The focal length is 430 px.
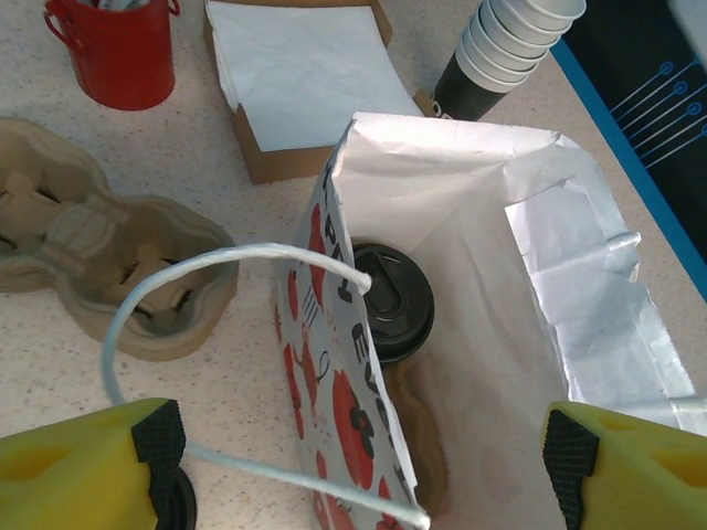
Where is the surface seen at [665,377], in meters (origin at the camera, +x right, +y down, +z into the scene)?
(0.135, 0.049, 0.184)

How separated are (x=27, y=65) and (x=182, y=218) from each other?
0.261 meters

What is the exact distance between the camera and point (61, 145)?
30.8cm

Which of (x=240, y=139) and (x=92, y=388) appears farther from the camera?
(x=240, y=139)

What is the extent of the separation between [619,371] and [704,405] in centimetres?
3.2

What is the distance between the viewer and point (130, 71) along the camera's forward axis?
1.262 feet

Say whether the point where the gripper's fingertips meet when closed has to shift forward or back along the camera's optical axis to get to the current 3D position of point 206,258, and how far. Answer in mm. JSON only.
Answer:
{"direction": "forward", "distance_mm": 23}

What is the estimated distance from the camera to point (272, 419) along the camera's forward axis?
0.365 m

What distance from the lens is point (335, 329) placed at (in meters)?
0.195

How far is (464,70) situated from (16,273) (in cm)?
44.7

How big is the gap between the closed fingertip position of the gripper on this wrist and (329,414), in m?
0.145

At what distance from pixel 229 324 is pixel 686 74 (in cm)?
70.6

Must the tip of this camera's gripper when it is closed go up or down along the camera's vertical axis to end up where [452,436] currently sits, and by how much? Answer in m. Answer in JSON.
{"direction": "down", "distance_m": 0.105}

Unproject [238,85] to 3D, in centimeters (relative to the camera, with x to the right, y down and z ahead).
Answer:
(-11.5, -17.9, 42.7)

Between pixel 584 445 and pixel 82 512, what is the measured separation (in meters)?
0.083

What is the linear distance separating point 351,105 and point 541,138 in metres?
0.292

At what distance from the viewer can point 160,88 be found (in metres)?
0.427

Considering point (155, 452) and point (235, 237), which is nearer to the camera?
point (155, 452)

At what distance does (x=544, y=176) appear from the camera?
22.6 centimetres

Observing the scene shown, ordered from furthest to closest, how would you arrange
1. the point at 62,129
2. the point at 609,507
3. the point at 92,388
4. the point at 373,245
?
the point at 62,129, the point at 92,388, the point at 373,245, the point at 609,507

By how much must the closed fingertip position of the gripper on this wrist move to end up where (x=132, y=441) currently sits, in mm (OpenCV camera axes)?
(-41, -3, -18)

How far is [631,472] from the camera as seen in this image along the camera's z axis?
0.209 feet

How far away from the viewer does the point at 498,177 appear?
244 millimetres

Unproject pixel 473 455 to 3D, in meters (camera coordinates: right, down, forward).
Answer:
(0.090, 0.144, 0.321)

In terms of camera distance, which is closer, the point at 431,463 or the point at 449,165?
the point at 449,165

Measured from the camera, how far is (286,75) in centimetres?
45.1

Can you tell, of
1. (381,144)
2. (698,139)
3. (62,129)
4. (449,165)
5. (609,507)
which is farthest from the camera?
(698,139)
